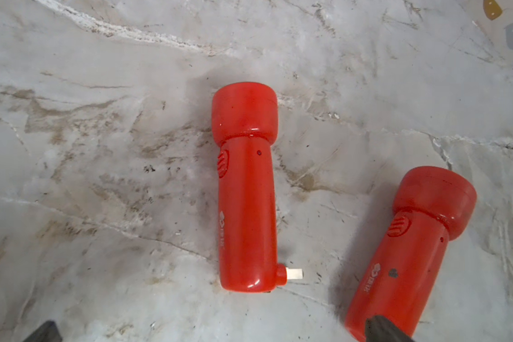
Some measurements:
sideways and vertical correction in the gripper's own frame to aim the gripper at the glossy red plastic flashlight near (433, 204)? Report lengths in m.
To center the glossy red plastic flashlight near (433, 204) on the tool axis, the gripper moves 0.146 m to the right and 0.026 m down.

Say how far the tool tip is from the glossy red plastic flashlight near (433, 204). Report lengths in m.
Around 0.182 m to the glossy red plastic flashlight near (433, 204).

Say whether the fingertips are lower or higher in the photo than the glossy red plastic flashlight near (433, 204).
The fingertips are lower in the photo.

